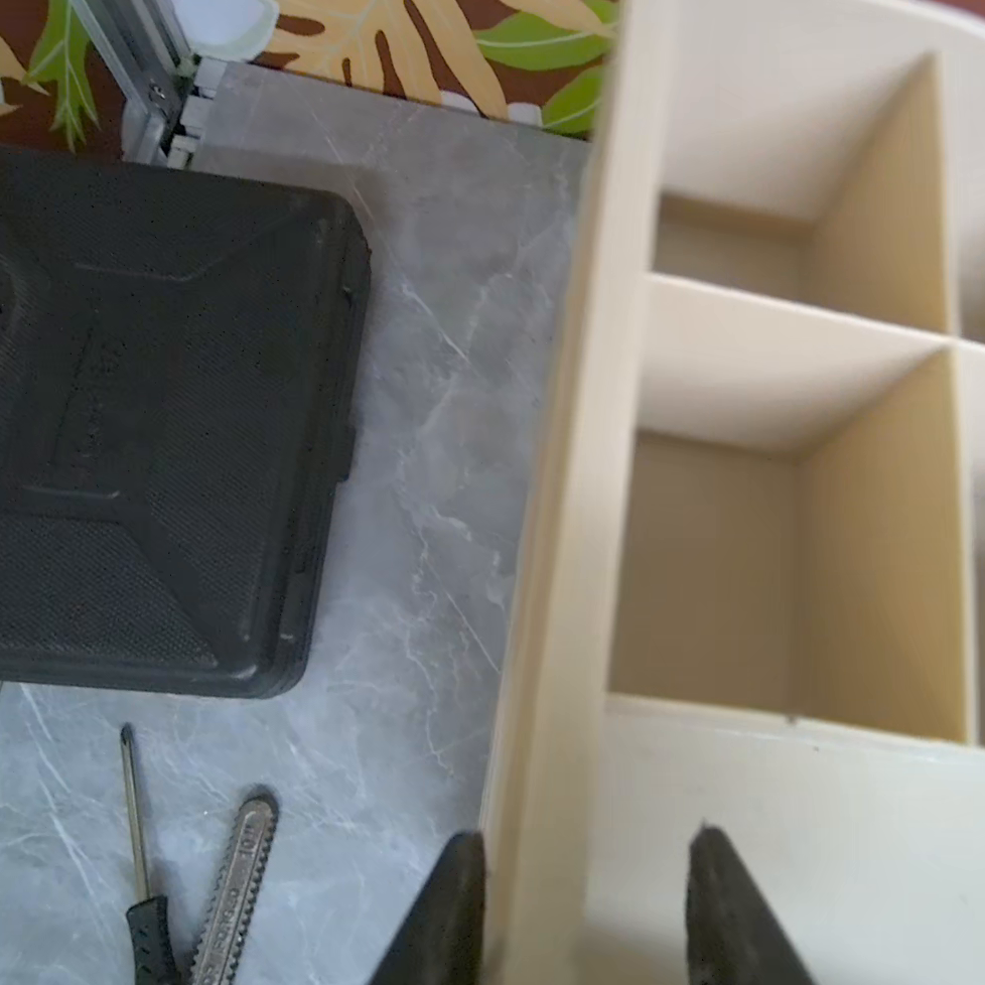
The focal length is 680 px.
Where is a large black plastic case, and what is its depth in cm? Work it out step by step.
Pixel: (86, 525)
Edges: (47, 681), (122, 164)
Size in pixels = √((122 − 47)² + (681 − 164)²) = 522 px
True size ≈ 22.6 cm
Distance from the camera = focal length × true size / size in pixels = 680 × 22.6 / 522 = 29.4 cm
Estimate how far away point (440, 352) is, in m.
0.394
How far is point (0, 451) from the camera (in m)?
0.286
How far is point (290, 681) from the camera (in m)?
0.313
